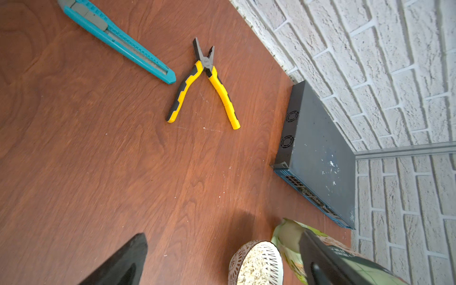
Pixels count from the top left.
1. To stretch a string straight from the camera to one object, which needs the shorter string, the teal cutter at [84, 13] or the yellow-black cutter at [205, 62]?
the teal cutter
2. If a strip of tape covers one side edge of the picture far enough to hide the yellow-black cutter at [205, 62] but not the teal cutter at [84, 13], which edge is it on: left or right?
right
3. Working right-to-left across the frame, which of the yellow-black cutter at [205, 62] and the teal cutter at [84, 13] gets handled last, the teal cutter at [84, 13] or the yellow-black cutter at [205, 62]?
the teal cutter
